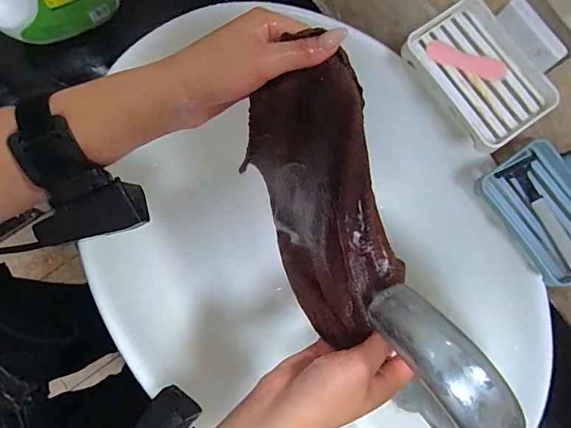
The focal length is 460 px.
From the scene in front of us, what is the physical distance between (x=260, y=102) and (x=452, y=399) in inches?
9.10

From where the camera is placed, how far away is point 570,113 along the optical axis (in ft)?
1.363

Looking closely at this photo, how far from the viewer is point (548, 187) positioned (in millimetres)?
443

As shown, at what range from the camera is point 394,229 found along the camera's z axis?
58.4 cm

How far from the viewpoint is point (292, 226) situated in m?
0.496

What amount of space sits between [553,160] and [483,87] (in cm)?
9.8

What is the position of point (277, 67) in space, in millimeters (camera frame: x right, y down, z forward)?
(-5, -91, 284)

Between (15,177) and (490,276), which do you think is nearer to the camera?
(15,177)

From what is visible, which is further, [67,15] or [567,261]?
[67,15]

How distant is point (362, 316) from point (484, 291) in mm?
240

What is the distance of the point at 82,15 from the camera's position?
599 millimetres

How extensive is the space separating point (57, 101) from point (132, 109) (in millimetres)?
44

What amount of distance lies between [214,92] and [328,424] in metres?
0.223

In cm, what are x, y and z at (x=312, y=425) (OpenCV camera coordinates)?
(1.7, 13.3, 28.6)

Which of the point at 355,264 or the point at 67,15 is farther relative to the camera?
the point at 67,15

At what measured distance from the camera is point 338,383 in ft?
0.964

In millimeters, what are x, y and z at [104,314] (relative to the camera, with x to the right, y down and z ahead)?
(-178, 98, 443)

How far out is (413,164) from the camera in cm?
55.6

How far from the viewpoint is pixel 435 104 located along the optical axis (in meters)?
0.512

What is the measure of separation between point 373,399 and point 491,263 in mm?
270

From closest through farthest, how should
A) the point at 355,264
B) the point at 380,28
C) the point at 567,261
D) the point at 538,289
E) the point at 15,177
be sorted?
the point at 15,177
the point at 355,264
the point at 567,261
the point at 538,289
the point at 380,28

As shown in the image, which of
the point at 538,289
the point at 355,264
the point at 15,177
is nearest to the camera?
the point at 15,177

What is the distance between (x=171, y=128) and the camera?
30.6 cm
